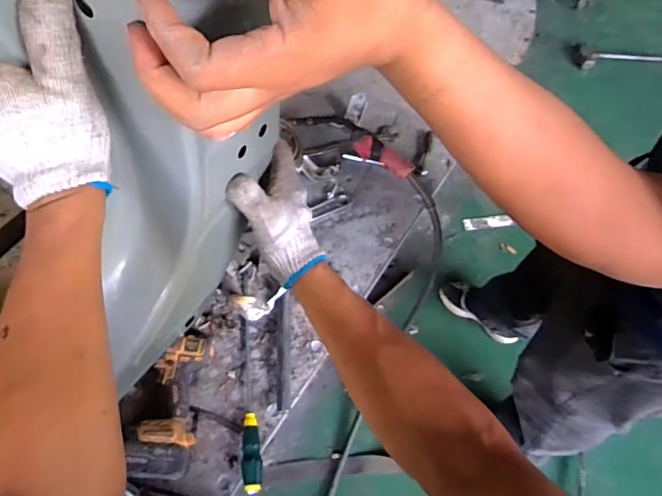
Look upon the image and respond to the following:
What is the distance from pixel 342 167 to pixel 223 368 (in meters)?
0.555

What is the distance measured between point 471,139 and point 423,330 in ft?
4.519

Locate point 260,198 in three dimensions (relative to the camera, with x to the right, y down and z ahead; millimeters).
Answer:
(-66, -46, 432)

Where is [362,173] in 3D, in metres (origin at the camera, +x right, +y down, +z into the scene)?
(0.076, -0.182, 1.159)

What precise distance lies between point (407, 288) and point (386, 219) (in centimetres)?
61.0

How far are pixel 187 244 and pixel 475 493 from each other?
0.308 m

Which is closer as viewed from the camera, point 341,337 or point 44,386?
point 44,386

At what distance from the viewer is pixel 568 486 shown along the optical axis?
1.438m

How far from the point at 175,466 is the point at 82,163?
2.073 ft

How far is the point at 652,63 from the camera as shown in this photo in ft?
7.352

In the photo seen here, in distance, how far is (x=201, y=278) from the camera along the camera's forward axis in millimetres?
493

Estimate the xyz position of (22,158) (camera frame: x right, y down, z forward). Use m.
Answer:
(-0.192, -0.055, 0.279)

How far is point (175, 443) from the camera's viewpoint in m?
0.787

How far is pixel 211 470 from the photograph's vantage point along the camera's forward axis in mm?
838

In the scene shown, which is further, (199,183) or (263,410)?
(263,410)

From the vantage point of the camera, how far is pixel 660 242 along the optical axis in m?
0.336

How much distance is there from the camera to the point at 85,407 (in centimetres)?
26.2

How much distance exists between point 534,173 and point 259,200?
0.231 meters

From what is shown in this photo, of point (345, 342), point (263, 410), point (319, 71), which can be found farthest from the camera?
point (263, 410)

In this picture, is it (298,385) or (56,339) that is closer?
(56,339)

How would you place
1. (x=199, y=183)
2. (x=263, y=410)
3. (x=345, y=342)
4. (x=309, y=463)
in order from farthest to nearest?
1. (x=309, y=463)
2. (x=263, y=410)
3. (x=345, y=342)
4. (x=199, y=183)

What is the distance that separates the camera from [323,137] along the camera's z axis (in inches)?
47.49

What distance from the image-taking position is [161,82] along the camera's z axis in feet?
0.784
